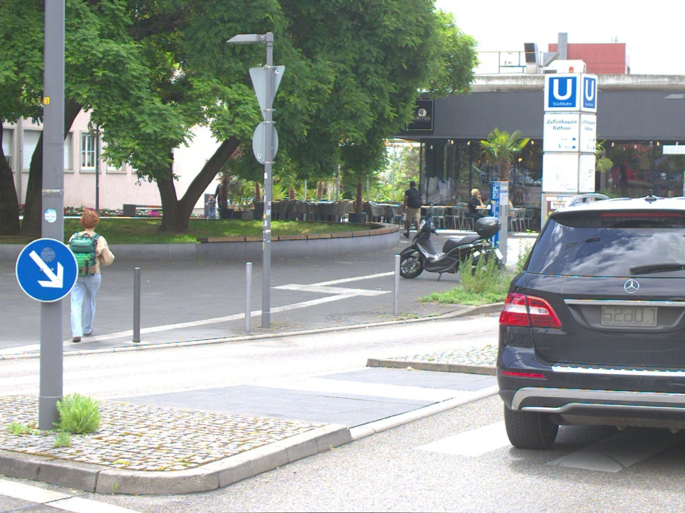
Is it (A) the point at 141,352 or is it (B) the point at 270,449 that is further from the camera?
(A) the point at 141,352

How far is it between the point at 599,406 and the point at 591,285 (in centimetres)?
73

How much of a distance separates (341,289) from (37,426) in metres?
16.2

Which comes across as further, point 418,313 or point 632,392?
point 418,313

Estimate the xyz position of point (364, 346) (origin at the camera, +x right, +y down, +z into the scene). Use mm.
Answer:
(283, 1140, 18584)

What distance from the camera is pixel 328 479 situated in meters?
8.94

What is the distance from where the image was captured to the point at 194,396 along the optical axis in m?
13.1

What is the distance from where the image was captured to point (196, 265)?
2978cm

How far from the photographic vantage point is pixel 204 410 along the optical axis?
472 inches

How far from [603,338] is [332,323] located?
41.2ft

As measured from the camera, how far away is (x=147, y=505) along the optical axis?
313 inches

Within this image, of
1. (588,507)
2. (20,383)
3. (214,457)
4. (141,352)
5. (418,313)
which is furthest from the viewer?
(418,313)

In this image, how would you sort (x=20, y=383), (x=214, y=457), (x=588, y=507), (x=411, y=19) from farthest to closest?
1. (x=411, y=19)
2. (x=20, y=383)
3. (x=214, y=457)
4. (x=588, y=507)

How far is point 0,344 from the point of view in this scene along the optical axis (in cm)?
1726

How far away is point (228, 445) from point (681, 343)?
2.93 m

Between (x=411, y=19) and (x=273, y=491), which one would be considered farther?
(x=411, y=19)

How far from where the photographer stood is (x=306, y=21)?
111 feet

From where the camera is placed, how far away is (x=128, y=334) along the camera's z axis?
19.0 m

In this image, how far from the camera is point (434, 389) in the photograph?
13929 millimetres

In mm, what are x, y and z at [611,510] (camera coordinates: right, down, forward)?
(1491, 1402, 8166)

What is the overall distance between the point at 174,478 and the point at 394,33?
22941 mm

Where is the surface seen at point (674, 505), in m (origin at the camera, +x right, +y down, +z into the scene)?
(1.86, 1.39, 8.27)

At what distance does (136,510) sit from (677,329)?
11.0ft
